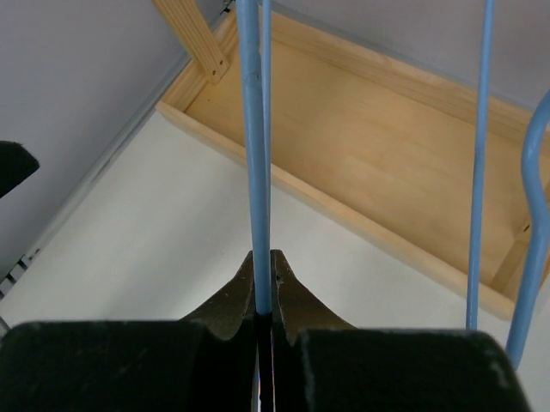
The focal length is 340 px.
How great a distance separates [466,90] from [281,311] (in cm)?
47.4

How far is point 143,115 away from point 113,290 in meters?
0.320

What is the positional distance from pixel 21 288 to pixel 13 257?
0.099 m

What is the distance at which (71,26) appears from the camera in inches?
19.18

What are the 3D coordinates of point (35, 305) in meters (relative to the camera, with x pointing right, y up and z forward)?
(-0.389, -0.157, 0.540)

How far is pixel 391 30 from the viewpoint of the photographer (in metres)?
0.516

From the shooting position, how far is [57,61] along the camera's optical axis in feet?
1.633

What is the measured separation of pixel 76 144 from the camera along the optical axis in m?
0.599

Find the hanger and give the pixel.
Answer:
[255, 154]

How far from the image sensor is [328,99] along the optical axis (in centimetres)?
52.7

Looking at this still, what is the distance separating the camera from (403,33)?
506 mm

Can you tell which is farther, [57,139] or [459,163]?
[57,139]

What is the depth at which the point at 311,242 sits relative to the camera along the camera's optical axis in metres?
0.476

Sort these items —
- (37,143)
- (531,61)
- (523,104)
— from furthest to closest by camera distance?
(37,143)
(523,104)
(531,61)

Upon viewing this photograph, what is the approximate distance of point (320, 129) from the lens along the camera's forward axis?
517 mm

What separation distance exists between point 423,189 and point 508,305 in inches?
6.82

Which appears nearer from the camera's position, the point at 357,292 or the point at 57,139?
the point at 357,292

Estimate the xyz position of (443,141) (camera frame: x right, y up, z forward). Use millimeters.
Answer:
(239, 96, 474)
